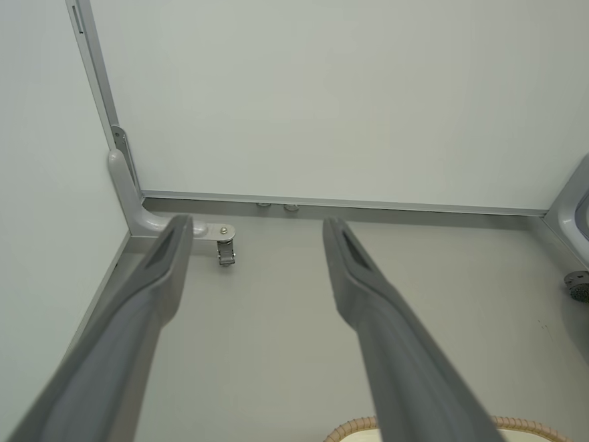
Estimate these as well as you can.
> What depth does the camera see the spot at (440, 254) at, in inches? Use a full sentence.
In camera coordinates, the spot at (440, 254) has a depth of 31.7 inches.
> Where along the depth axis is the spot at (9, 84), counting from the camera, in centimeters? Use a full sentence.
The distance between the lens and the spot at (9, 84) is 30.8 centimeters.
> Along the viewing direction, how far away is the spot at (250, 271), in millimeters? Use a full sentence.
The camera sees the spot at (250, 271) at a depth of 712 millimeters.
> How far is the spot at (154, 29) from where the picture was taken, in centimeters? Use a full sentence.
Measured from the camera, the spot at (154, 29) is 54.7 centimeters away.
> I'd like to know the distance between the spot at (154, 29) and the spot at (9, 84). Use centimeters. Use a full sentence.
The segment joining the spot at (154, 29) and the spot at (9, 84) has a length of 31.2 centimeters.
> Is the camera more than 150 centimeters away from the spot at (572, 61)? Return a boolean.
False
